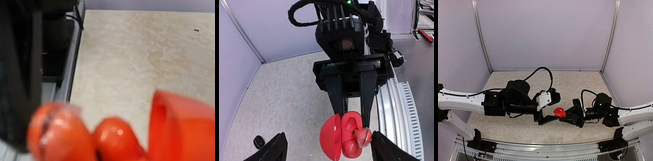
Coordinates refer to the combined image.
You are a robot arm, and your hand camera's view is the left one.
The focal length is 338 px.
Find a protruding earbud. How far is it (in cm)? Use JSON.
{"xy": [56, 140], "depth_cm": 7.2}
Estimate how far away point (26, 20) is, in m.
0.120
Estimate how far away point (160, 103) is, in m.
0.089
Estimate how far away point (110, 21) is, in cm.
68.3
